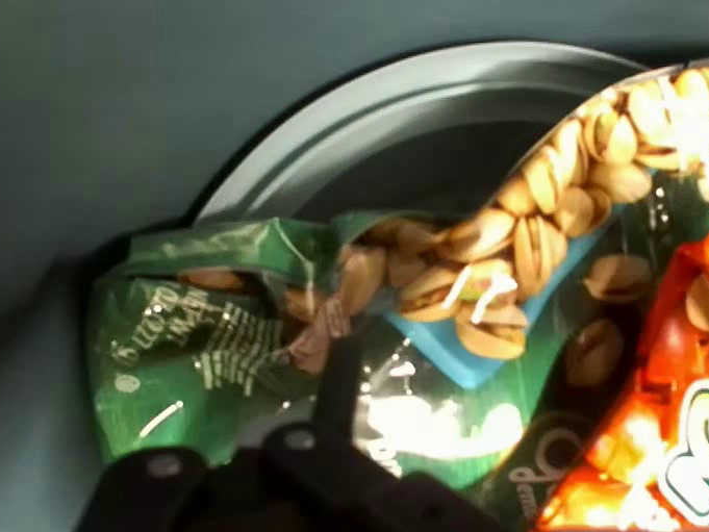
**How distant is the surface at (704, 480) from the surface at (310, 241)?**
5 inches

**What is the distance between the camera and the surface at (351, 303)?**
7 inches

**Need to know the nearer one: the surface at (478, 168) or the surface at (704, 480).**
the surface at (704, 480)

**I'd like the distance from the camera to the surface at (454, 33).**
8 inches

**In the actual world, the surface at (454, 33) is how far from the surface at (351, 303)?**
3 inches

